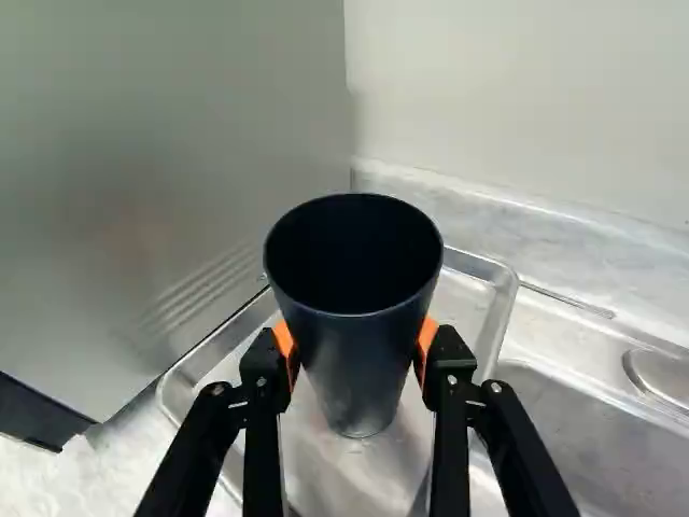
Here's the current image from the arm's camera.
direct distance the metal tray at <468, 306>–the counter at <98, 480>: 0.363 meters
camera depth of the counter at <98, 480>: 0.185 meters
the surface at <156, 28> depth estimate: 0.136 meters
